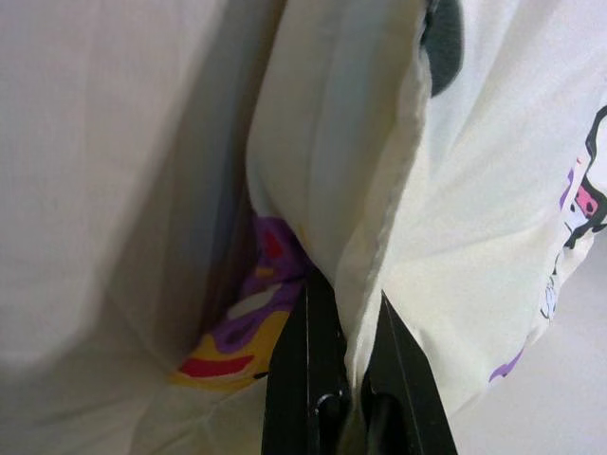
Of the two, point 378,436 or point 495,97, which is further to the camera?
point 495,97

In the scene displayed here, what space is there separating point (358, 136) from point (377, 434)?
5.3cm

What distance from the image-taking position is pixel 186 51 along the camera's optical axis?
9.5 centimetres

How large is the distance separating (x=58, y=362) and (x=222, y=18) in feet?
0.391

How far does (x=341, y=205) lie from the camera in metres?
0.077

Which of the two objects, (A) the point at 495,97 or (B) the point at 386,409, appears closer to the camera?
(B) the point at 386,409

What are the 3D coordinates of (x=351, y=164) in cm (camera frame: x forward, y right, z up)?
(7.2, 0.9, 1.2)

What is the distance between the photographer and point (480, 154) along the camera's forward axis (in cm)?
10.4

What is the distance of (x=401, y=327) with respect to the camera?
0.075 meters

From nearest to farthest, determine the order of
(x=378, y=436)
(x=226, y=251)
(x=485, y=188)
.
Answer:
(x=378, y=436), (x=485, y=188), (x=226, y=251)

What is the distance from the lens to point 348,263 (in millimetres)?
74

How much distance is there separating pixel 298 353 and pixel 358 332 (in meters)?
0.012

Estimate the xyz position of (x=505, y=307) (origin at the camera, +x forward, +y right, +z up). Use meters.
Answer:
(0.147, 0.077, -0.031)

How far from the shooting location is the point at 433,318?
0.392 feet

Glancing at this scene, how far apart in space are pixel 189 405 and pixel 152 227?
0.053 meters

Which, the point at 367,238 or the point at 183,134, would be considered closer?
the point at 367,238

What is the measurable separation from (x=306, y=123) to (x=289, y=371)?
48 millimetres

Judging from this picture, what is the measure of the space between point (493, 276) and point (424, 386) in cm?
8.5

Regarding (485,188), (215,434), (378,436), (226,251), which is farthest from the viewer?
(226,251)

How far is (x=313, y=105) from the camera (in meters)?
0.076

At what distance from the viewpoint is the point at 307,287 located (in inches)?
3.23

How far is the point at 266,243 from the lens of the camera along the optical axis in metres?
0.109

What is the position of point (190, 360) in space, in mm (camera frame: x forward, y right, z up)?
(116, -34, -40)
